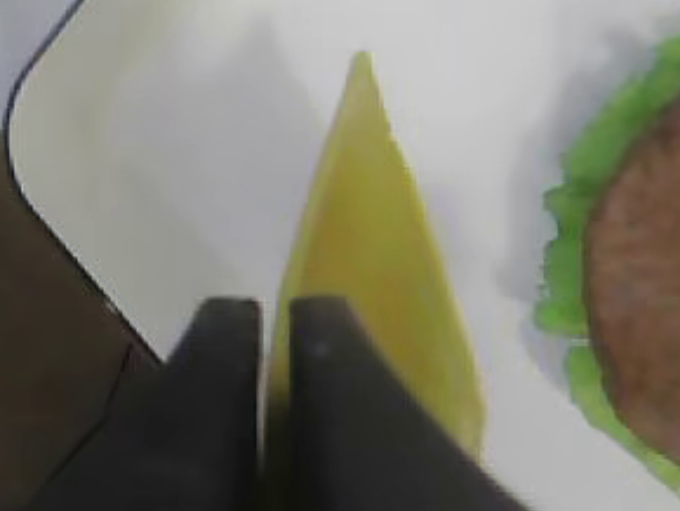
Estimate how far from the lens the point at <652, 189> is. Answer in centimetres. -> 22.8
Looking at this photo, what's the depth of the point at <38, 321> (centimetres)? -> 137.4
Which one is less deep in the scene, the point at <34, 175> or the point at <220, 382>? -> point at <220, 382>
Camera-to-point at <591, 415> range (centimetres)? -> 25.6
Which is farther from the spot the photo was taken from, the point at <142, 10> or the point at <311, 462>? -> point at <142, 10>
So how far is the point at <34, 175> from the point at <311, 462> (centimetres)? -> 23.3
